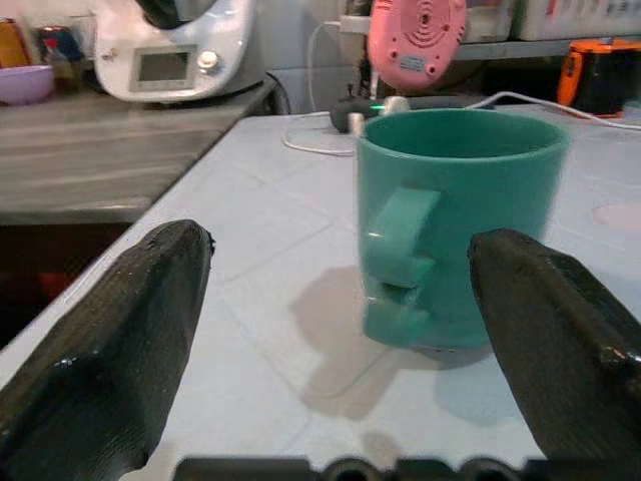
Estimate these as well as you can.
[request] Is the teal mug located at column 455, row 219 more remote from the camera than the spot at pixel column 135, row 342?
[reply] Yes.
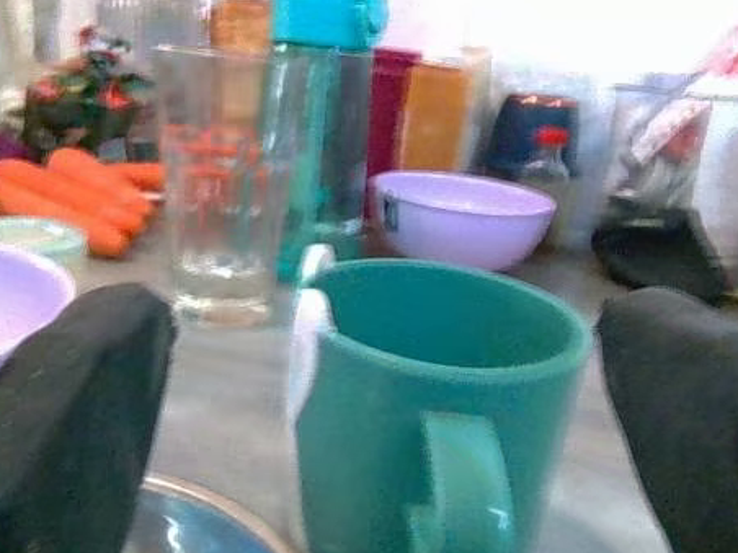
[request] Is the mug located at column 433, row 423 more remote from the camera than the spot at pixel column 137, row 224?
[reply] No.
